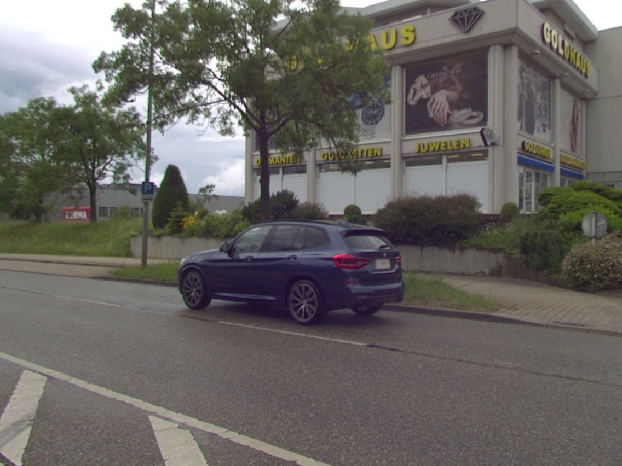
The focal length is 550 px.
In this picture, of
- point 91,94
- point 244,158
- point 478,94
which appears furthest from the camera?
point 91,94

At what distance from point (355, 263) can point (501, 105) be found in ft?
55.9

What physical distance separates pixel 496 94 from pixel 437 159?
228 inches

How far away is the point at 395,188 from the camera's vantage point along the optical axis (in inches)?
1008

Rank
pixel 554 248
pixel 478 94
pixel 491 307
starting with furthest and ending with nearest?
1. pixel 478 94
2. pixel 554 248
3. pixel 491 307

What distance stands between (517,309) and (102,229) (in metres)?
31.7

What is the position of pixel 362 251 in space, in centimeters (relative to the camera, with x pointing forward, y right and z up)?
(807, 76, -26)

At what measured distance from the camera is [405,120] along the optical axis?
1010 inches

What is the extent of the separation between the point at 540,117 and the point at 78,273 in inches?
847

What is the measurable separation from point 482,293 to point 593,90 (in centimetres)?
2553

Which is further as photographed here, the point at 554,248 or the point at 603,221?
the point at 554,248

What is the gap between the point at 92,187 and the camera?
133ft

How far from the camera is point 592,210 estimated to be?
15.0 meters

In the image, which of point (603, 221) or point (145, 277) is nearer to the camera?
point (603, 221)

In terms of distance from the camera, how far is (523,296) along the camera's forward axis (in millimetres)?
11389

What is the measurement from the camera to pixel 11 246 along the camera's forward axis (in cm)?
3737

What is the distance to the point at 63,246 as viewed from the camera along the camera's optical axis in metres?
35.9

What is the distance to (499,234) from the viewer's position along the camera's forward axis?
1753cm

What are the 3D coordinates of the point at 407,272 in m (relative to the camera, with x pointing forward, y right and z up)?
(7.58, 1.34, -0.53)

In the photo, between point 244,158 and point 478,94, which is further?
point 244,158

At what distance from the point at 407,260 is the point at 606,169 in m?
28.8

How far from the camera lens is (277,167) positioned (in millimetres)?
30914

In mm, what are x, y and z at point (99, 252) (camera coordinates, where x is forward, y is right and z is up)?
(29903, -11387, -992)
